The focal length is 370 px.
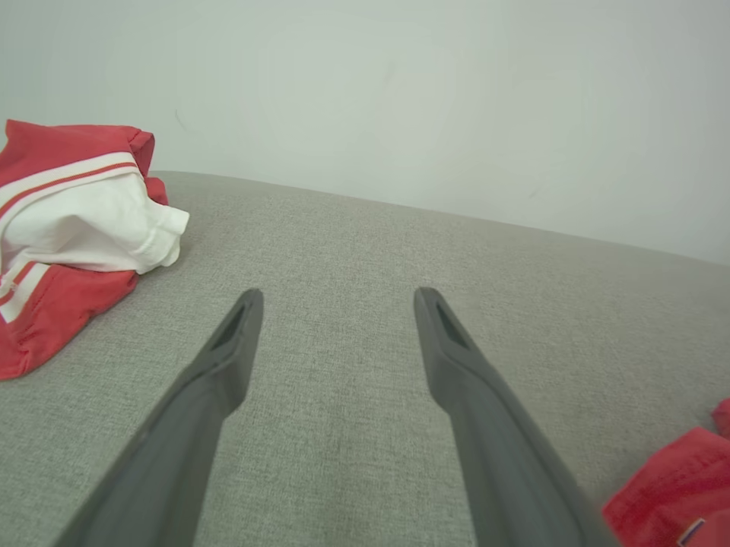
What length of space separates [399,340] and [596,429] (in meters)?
0.123

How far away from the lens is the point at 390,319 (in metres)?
0.257

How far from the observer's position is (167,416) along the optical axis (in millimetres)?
65

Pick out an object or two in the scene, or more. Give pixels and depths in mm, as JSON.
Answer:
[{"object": "grey cushion", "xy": [334, 229], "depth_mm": 360}, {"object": "red garment", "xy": [722, 472], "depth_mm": 179}]

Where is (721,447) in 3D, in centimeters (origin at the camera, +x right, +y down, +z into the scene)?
(18.0, 8.8, 18.5)

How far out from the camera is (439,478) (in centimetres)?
17.6

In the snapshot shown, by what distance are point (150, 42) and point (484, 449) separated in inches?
26.75

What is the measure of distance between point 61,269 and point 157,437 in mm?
212

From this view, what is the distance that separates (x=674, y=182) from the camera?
1.990ft

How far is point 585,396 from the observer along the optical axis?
23.2cm

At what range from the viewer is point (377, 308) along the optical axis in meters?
0.265

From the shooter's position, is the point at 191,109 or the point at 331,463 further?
the point at 191,109

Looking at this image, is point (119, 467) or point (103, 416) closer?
point (119, 467)

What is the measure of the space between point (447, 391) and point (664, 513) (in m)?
0.172

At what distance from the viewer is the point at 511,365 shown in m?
0.241

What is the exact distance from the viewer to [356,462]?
17.5 centimetres

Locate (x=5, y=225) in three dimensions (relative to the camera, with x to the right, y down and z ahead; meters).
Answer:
(-0.210, -0.029, 0.190)

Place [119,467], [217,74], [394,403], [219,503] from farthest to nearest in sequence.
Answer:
[217,74] > [394,403] > [219,503] > [119,467]
